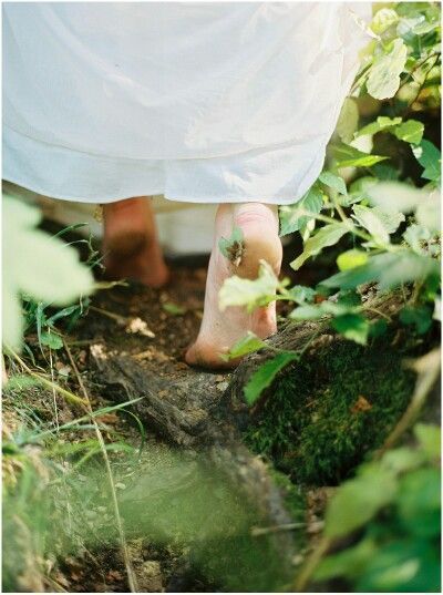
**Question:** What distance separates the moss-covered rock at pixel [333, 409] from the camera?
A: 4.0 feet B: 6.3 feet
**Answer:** A

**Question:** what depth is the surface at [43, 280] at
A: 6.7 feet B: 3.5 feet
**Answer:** B

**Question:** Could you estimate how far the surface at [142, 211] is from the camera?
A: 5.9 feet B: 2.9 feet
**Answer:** A

